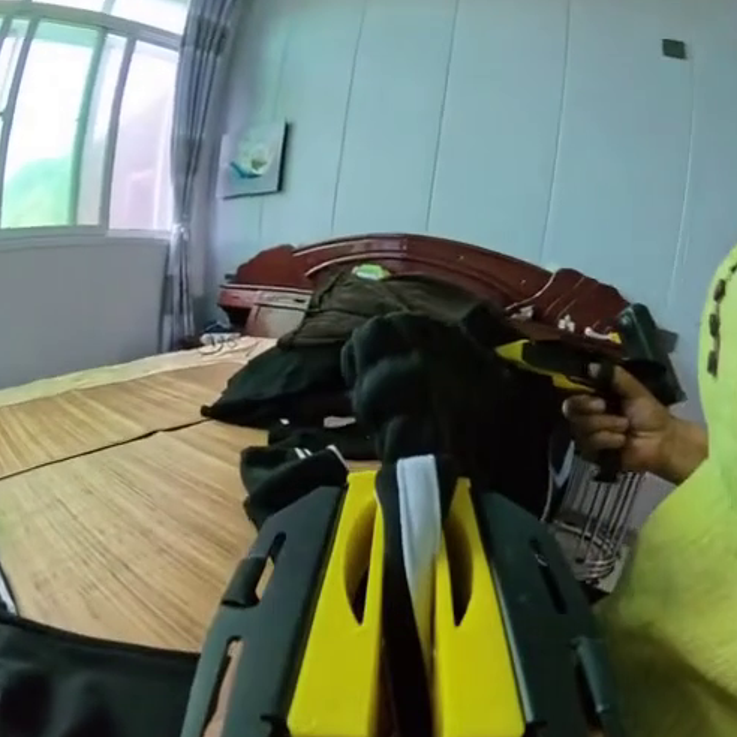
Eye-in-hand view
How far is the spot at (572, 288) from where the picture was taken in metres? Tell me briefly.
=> Roughly 1.78 meters from the viewpoint.
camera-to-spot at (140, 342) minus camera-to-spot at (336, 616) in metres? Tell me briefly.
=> The spot at (140, 342) sits 2.68 meters further back.
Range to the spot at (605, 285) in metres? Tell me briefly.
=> Roughly 1.72 meters from the viewpoint.
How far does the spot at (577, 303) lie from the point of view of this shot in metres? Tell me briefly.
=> Close to 1.75 meters.
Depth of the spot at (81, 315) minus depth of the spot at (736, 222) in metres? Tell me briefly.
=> It's 0.95 meters farther away.
